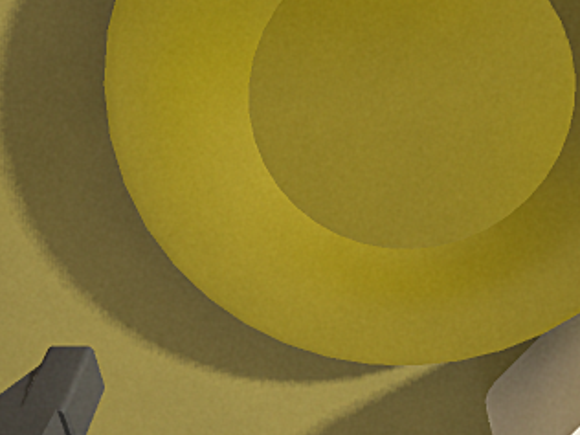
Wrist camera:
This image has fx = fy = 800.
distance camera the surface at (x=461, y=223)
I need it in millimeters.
I'd estimate 250 millimeters.
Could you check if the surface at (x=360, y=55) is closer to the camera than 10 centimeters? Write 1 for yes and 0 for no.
0
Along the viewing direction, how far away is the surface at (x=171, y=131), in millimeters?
Depth: 232 millimeters.
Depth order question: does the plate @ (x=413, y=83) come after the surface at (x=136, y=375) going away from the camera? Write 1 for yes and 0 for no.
0
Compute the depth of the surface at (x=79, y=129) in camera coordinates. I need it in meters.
0.248 meters from the camera.
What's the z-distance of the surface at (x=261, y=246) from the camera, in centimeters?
It's about 25.1 centimeters away.
